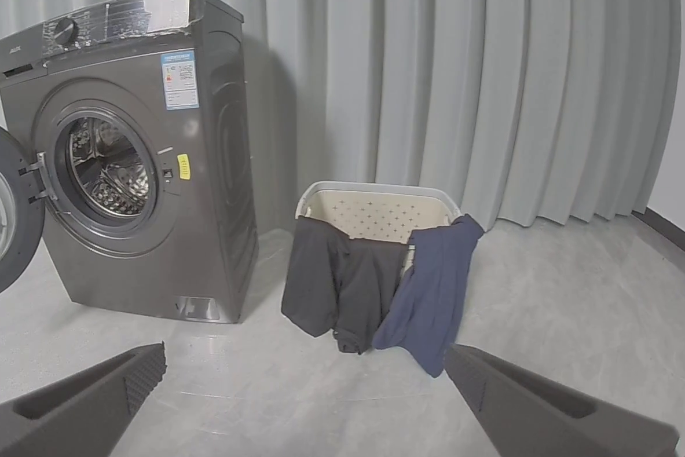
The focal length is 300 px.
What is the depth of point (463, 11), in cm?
86.9
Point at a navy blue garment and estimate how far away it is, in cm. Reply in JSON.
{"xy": [427, 309], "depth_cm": 59.7}
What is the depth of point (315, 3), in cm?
89.8
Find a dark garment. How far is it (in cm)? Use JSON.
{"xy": [341, 281], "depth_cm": 63.6}
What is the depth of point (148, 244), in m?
0.70
